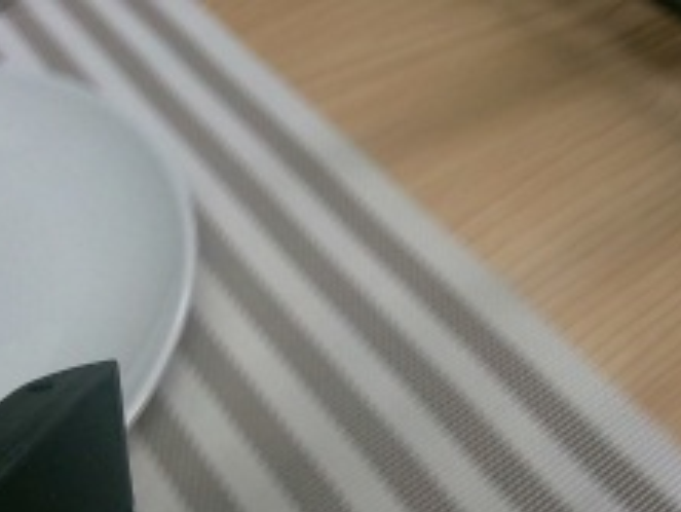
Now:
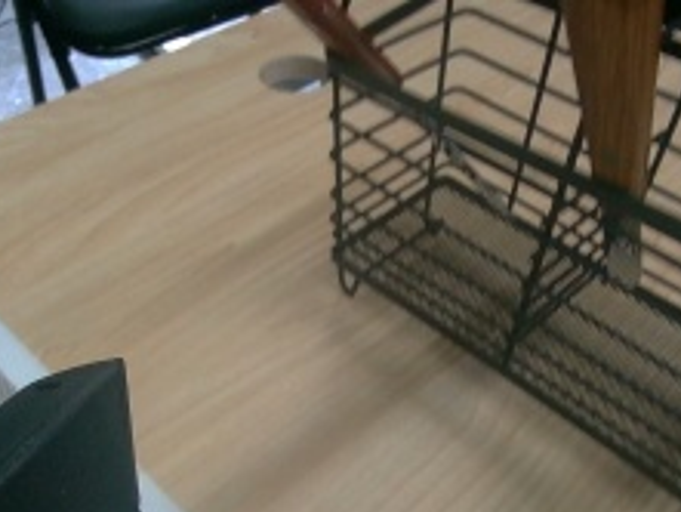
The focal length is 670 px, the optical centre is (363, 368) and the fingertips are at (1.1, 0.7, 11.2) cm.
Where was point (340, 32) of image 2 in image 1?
out of view
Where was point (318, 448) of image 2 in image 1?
[491, 107]
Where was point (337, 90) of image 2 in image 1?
out of view
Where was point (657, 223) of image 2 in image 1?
out of view
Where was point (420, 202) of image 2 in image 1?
out of view
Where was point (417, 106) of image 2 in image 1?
out of view
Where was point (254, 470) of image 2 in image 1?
[425, 115]
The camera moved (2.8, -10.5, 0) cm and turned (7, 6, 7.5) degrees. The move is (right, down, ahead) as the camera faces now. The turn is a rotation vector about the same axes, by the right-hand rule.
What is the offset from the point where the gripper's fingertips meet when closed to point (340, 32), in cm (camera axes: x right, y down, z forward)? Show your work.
In image 1: out of view, so can't triangulate
Depth ≈ 21.0 cm
Right of the camera = (x − centre x) × depth ÷ focal length = (340 − 363) × 21.0 ÷ 670 = -0.7 cm
Down from the camera = (y − centre y) × depth ÷ focal length = (32 − 368) × 21.0 ÷ 670 = -10.5 cm
From the fingertips = (right, down, depth) − fingertips = (-0.7, -10.5, 21.0) − (1.1, 0.7, 11.2) = (-1.8, -11.2, 9.8) cm
Between the fingers? no
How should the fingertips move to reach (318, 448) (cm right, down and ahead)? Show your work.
In image 1: (491, 107)
Lens distortion: small
Corrected for the turn = (491, 107) rotated by (-7, -6, -7.5) degrees = (388, 191)
Shift in y = 191 − 448 = -257 px
Pixels from centre = 191 − 368 = -177 px
Depth = (focal length × move down − pixels from centre × move ahead) ÷ shift = (670 × (-10.5) − (-177) × 0) ÷ (-257) = (-7035 − 0) ÷ (-257) = -7035 ÷ (-257) = 27.4 cm
Right of the camera = (x − centre x) × depth ÷ focal length = (318 − 363) × 27.4 ÷ 670 = -1.8 cm
Down from the camera = (y − centre y) × depth ÷ focal length = (448 − 368) × 27.4 ÷ 670 = 3.3 cm
From the fingertips = (right, down, depth) − fingertips = (-1.8, 3.3, 27.4) − (1.1, 0.7, 11.2) = (-2.9, 2.6, 16.2) cm
Between the fingers? no
